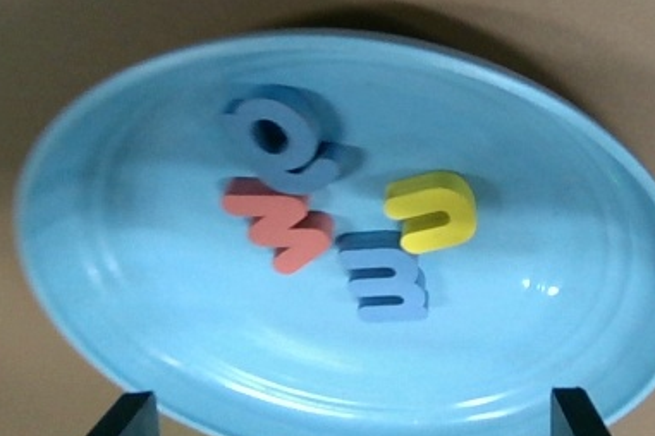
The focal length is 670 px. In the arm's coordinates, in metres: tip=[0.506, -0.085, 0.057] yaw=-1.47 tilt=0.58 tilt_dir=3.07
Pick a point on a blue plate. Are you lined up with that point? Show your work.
Blue plate: pixel (571, 287)
Spot straight below the gripper: (380, 253)
Offset right in the picture ≈ 0.059 m
Offset up in the picture ≈ -0.014 m
Picture right, in the arm's axes = (cos(yaw), sin(yaw)) = (cos(-1.47), sin(-1.47)) = (0.101, -0.995)
Picture up, in the arm's axes = (-sin(yaw), cos(yaw)) = (0.995, 0.101)
Move = offset right * picture right + offset up * picture up = 0.059 * (0.101, -0.995) + (-0.014) * (0.995, 0.101) = (-0.008, -0.060) m
Goal = tip + move = (0.506, -0.085) + (-0.008, -0.060) = (0.498, -0.145) m
Distance to move = sqrt((-0.008)^2 + (-0.060)^2) = 0.061 m
Lined up (within 0.02 m)? 0.061 >= 0.02, so no
